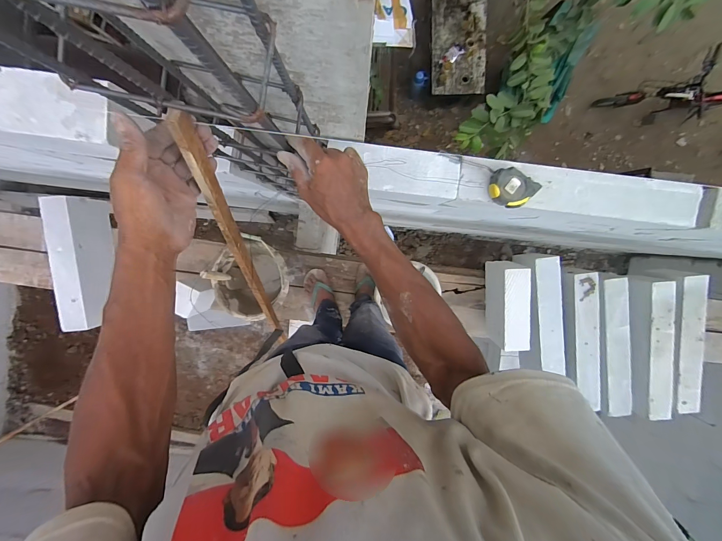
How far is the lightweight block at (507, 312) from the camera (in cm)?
132.9
